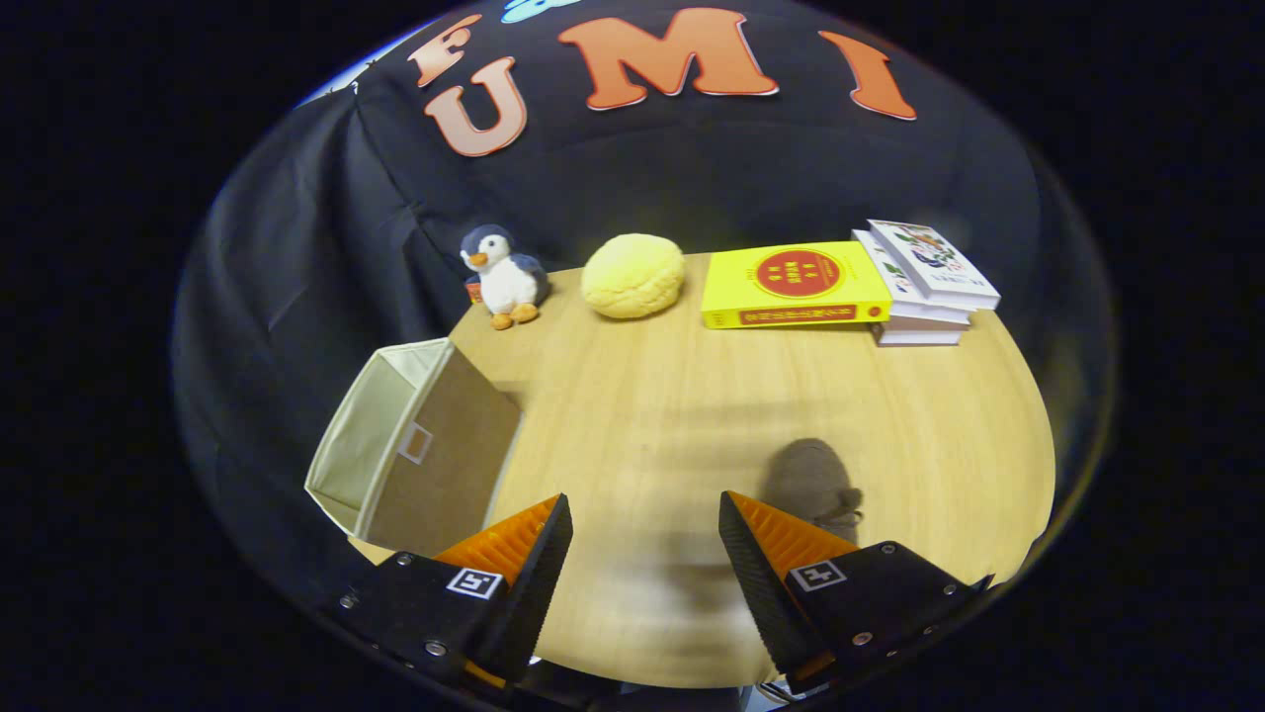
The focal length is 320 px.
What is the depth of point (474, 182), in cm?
65.9
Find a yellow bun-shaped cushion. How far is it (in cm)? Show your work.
Pixel: (634, 270)
Opposite edges: (582, 275), (683, 275)
Apparent size = 683 − 582 = 101 px
True size ≈ 15.4 cm
Distance from the camera = focal length × true size ÷ apparent size = 320 × 15.4 ÷ 101 = 48.8 cm
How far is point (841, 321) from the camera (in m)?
0.372
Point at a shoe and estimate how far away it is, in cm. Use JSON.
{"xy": [810, 490], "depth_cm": 21.6}
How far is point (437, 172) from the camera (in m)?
0.626
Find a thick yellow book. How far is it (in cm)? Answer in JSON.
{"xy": [810, 283], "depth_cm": 39.6}
